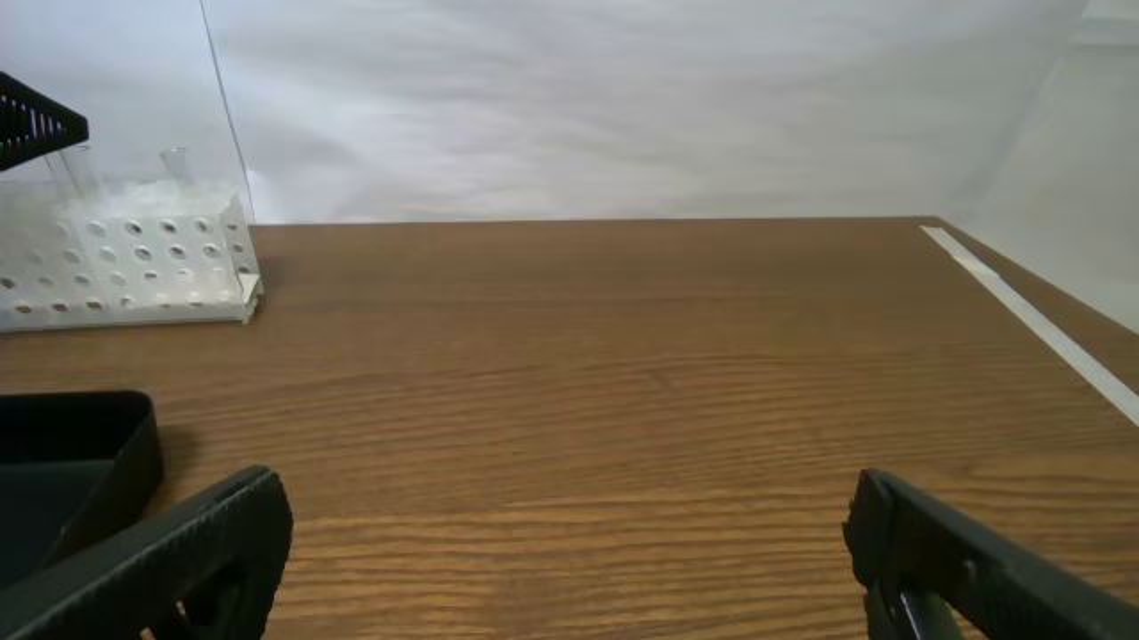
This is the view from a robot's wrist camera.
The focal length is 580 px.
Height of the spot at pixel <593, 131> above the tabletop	9.6 cm.
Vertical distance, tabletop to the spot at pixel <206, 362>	0.0 cm.
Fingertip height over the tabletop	17.3 cm.
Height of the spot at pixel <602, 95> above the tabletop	13.1 cm.
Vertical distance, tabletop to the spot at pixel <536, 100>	12.6 cm.
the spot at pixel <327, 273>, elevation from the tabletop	0.0 cm.
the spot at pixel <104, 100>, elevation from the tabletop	12.1 cm.
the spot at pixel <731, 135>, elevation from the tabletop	9.4 cm.
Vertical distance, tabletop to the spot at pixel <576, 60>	16.3 cm.
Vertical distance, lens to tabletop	25.3 cm.
